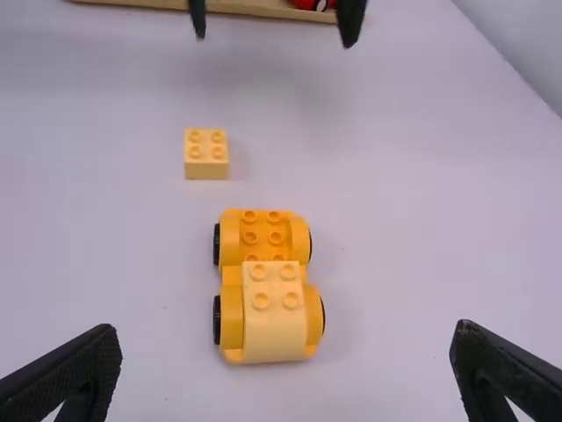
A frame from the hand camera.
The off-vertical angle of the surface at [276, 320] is 67 degrees.
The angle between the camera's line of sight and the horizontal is 53 degrees.
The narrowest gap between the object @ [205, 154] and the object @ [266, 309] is 4 centimeters.
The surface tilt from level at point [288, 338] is 50 degrees.
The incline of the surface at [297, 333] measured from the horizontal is 45 degrees.
